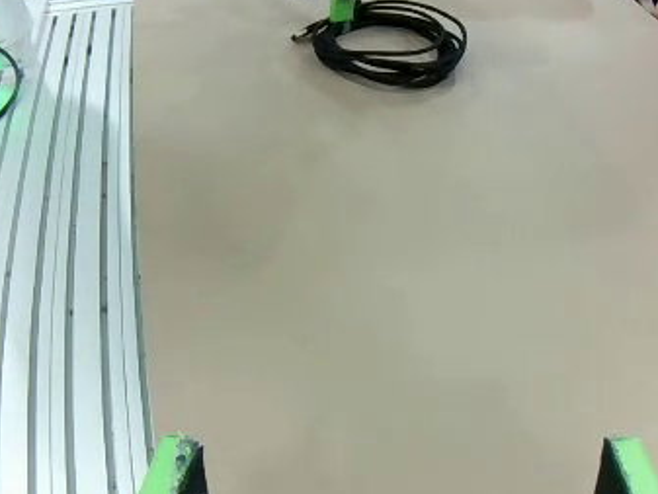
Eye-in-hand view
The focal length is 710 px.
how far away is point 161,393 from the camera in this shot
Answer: 35.3 centimetres
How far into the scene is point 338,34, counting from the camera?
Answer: 62.4 centimetres
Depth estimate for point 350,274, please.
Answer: 42.2 centimetres
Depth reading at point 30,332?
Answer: 55.1 centimetres
